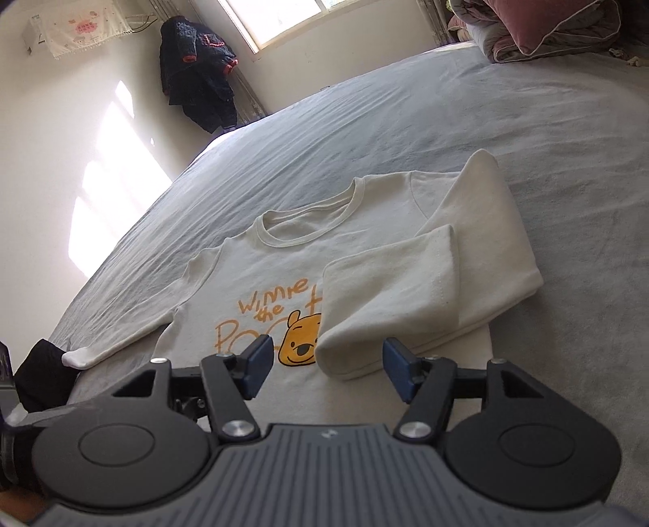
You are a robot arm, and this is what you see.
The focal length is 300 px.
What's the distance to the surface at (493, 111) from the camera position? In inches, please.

approximately 13.7 in

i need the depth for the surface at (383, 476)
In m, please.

approximately 0.043 m

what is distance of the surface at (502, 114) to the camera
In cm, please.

approximately 33.1 cm

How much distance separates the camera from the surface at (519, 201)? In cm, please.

approximately 21.6 cm

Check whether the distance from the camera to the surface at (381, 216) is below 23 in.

yes

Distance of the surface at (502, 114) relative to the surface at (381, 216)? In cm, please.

approximately 25.7 cm

